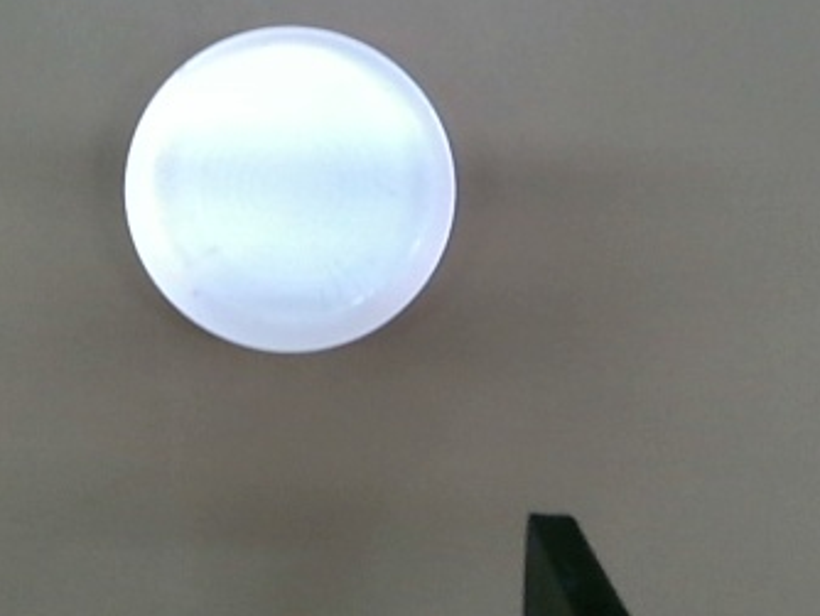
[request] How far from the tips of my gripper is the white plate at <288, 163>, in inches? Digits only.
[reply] 15.3
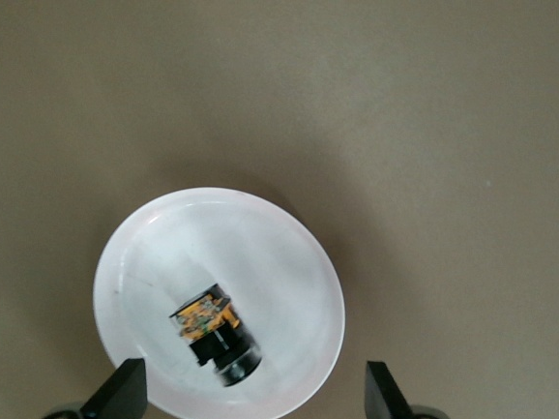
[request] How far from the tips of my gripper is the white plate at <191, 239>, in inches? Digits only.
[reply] 5.4
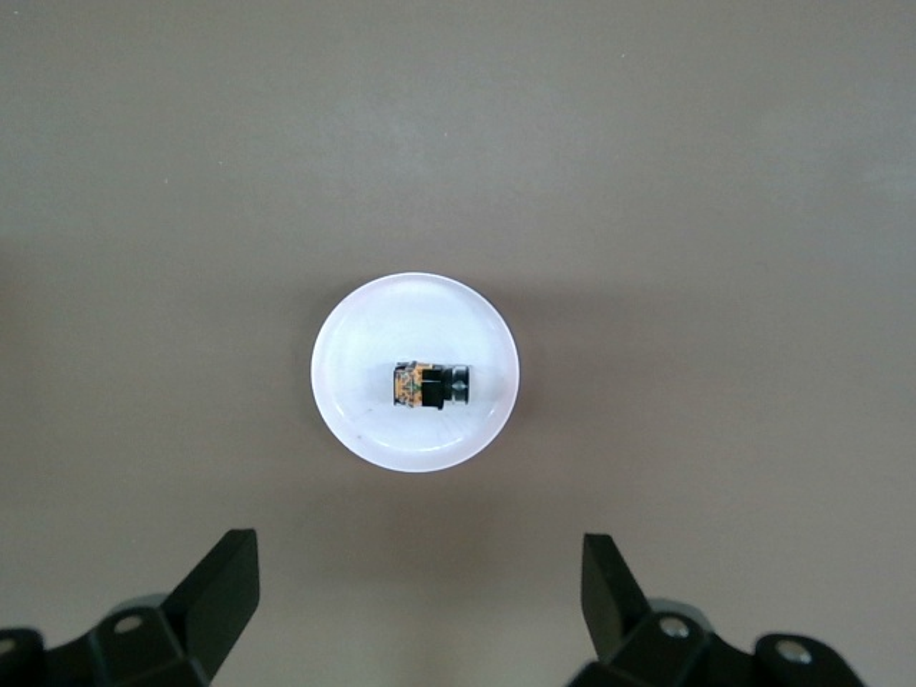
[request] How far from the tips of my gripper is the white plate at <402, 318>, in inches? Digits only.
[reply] 13.6
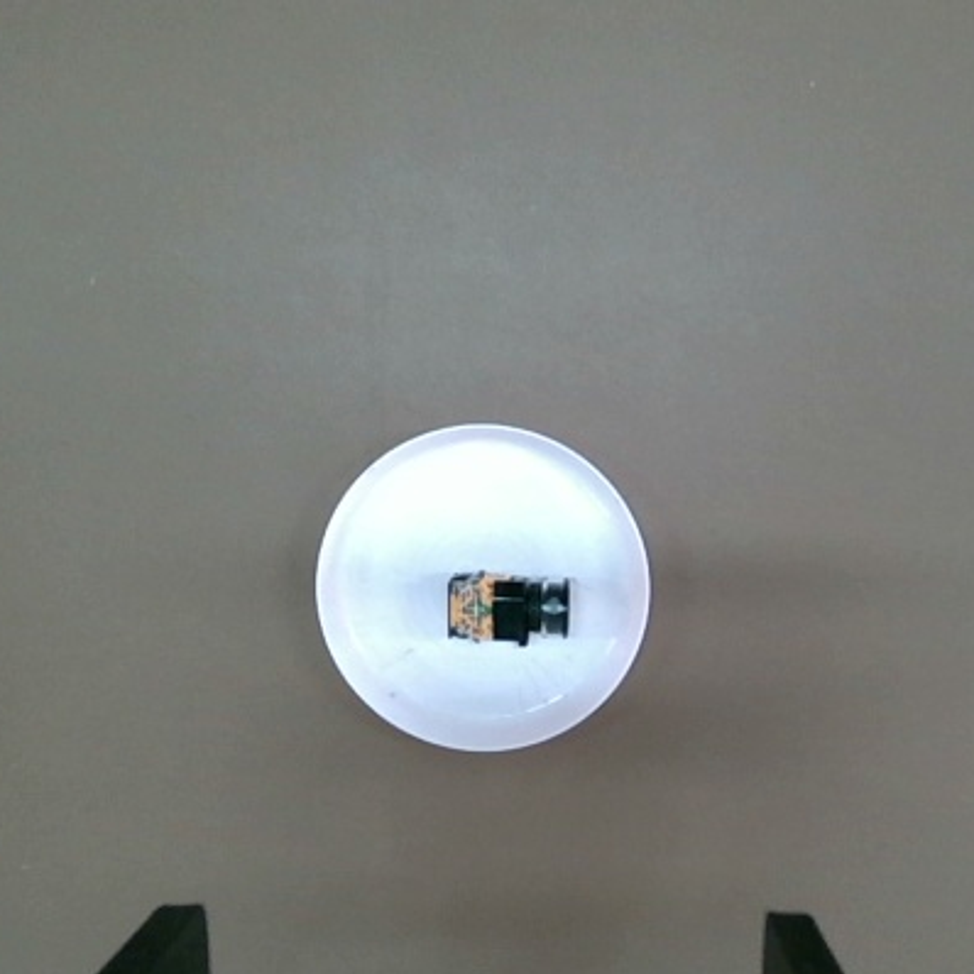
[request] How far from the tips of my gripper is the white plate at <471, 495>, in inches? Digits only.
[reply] 15.2
